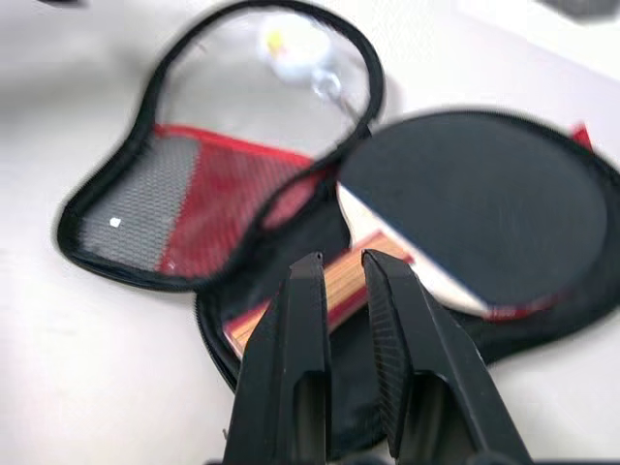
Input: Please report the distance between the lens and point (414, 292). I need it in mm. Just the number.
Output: 76
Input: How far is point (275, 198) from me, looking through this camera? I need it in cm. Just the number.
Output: 22.2
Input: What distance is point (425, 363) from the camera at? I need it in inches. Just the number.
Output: 2.4
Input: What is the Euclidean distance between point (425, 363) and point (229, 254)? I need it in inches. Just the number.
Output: 5.8
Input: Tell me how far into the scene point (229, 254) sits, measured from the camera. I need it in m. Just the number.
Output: 0.196
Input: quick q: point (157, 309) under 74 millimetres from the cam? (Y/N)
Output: N
